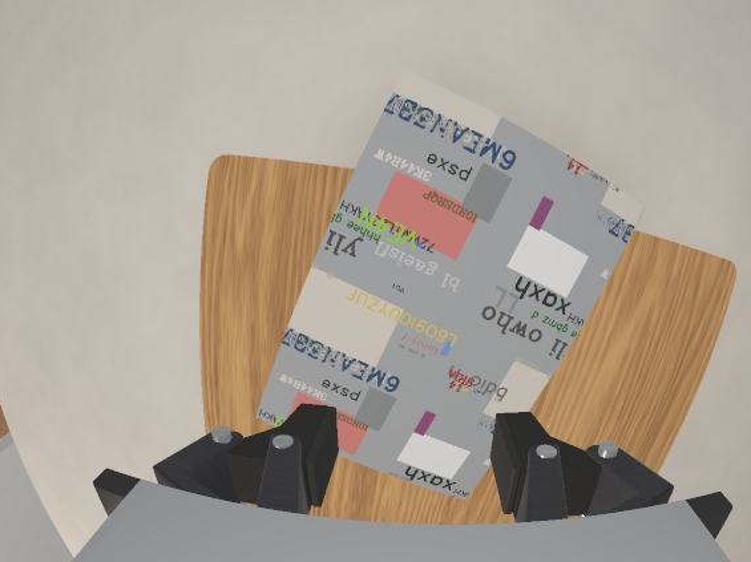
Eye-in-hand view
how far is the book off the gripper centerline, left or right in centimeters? 1.3 cm to the right
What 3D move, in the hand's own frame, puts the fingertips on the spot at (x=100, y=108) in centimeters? 21.3 cm to the left / 13.8 cm up / 11.6 cm forward
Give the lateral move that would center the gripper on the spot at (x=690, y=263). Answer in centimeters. 17.1 cm to the right
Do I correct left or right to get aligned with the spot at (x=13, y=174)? Left
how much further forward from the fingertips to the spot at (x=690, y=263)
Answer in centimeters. 12.2 cm
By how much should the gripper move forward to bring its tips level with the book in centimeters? 9.8 cm
